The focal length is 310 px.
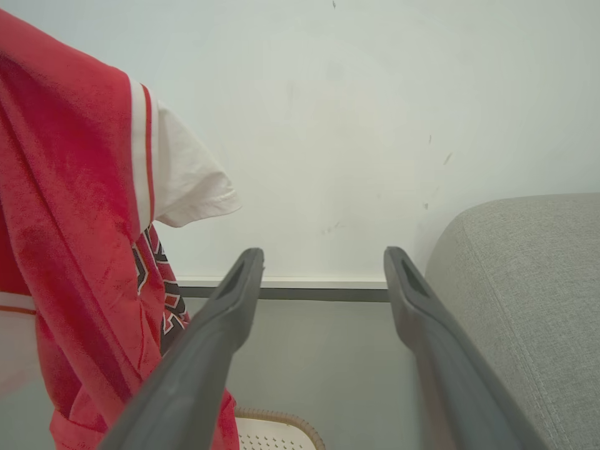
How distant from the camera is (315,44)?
49.3cm

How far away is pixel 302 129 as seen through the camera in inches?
22.03

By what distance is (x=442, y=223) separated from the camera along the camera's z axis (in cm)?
57.5

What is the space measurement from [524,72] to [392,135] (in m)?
0.216

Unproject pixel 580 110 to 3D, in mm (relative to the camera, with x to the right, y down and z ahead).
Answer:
(443, -186, 434)

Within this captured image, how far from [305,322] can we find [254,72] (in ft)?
1.695

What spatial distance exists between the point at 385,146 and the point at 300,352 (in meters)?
0.447

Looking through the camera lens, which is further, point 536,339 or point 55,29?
point 55,29

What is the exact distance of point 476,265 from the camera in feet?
1.044

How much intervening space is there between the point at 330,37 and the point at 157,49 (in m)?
0.297

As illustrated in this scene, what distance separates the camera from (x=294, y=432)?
1.228 ft

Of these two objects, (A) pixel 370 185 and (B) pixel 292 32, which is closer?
(B) pixel 292 32

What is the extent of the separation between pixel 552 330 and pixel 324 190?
0.448m

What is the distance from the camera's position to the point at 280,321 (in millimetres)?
712

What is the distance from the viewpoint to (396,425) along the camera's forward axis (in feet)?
1.532

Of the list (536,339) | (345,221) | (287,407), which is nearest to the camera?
(536,339)

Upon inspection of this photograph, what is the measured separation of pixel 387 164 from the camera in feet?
1.806

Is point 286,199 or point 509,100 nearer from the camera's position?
point 509,100

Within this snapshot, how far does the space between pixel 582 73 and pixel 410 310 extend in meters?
0.577

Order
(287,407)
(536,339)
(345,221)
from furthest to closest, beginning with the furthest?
(345,221), (287,407), (536,339)

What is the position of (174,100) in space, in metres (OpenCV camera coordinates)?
(-0.226, -0.224, 0.589)

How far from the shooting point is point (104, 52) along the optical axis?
22.79 inches

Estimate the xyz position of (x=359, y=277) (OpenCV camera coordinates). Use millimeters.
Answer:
(138, 123, 685)
